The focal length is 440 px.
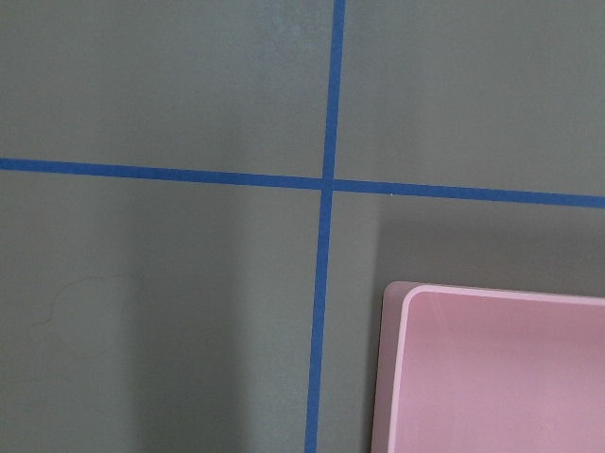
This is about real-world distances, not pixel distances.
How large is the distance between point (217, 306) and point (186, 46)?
0.745 ft

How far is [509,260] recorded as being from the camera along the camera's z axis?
38.5 cm

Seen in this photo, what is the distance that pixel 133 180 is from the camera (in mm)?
377

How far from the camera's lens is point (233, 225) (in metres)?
0.38

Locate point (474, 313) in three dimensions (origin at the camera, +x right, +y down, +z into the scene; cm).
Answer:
(14.9, 7.8, 38.3)

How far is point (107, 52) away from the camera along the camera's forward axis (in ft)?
1.24

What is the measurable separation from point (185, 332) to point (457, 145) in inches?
11.32

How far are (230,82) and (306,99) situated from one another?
0.223 feet

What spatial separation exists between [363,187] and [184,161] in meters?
0.16

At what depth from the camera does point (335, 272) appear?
1.252 feet

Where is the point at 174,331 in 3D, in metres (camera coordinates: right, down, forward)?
(-0.112, 0.092, 0.378)

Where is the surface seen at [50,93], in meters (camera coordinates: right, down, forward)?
(-0.218, -0.113, 0.376)

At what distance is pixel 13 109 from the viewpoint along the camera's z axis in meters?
0.38

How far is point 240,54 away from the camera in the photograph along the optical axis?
380 mm

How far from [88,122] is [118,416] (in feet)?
0.84

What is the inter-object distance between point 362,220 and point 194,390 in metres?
0.21

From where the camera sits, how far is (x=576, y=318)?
0.39 meters

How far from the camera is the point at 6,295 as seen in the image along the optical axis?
37.4cm
